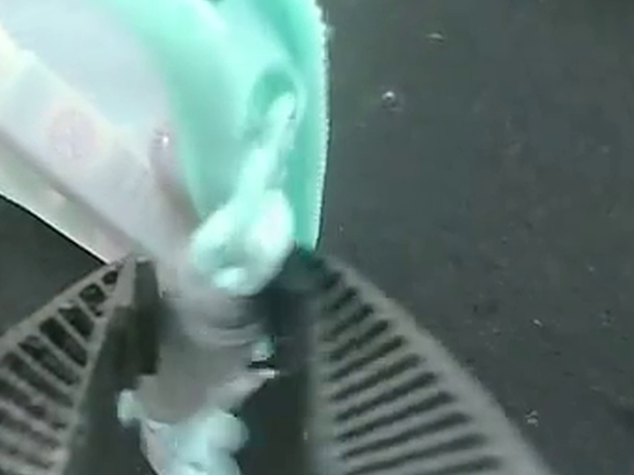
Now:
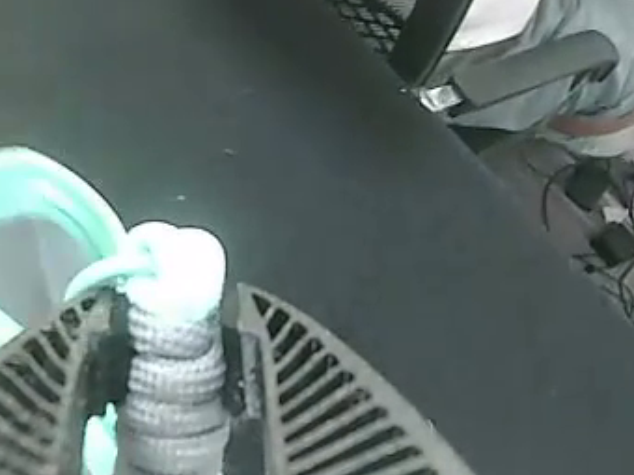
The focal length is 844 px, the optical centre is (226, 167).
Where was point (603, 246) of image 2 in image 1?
out of view
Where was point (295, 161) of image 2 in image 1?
[567, 67]
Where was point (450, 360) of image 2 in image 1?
out of view
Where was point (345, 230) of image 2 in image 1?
out of view
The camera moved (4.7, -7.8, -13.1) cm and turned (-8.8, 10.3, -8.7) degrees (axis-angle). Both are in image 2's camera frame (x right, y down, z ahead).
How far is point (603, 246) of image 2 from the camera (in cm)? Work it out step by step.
Same point in image 1: out of view, so can't triangulate
Depth by eye: about 128.8 cm
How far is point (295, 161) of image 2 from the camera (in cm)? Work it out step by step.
Same point in image 1: (567, 67)
Lens distortion: small
Without the rotation = (567, 67) rotated by (8.8, -10.3, 8.7) degrees = (428, -18)
Shift in y = -18 - 161 = -179 px
Pixels from centre = -18 - 167 = -185 px
Depth = (focal length * move down - pixels from centre * move ahead) / shift = (844 * (-7.8) - (-185) * (-13.1)) / (-179) = (-6583.2 - 2423.5) / (-179) = -9006.7 / (-179) = 50.3 cm
